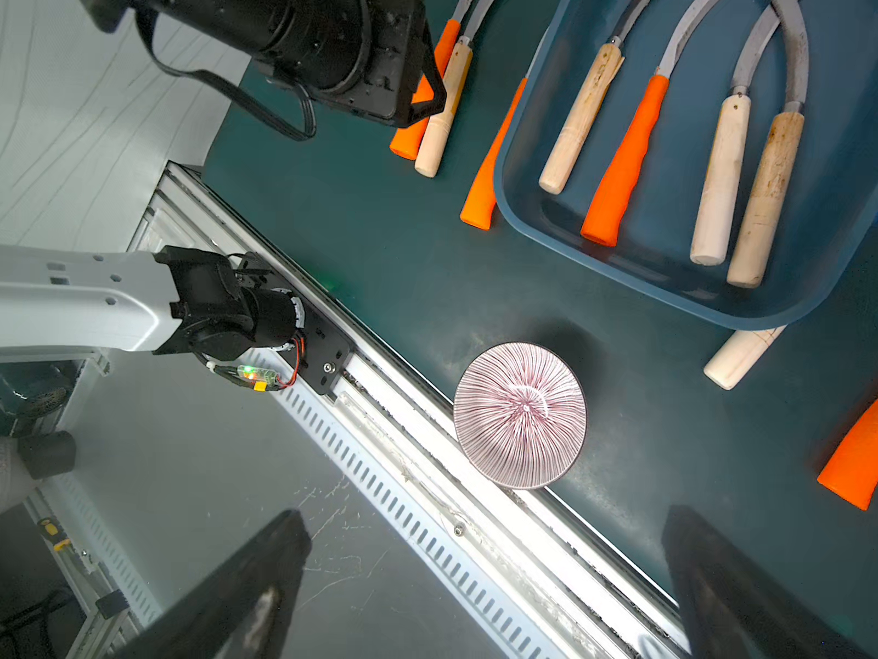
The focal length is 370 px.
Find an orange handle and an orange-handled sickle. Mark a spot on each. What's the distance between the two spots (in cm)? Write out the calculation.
Orange handle: pixel (609, 202), depth ~ 31.9 cm
Orange-handled sickle: pixel (405, 145), depth ~ 38.8 cm
Difference in the image plane ~ 20.5 cm
Depth difference = 38.8 - 31.9 = 6.9 cm
Straight-line distance = sqrt(difference in the image plane**2 + depth difference**2) = sqrt(20.5**2 + 6.9**2) = 21.6 cm
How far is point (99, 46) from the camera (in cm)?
41.8
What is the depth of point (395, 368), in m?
0.406
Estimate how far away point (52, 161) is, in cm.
44.2
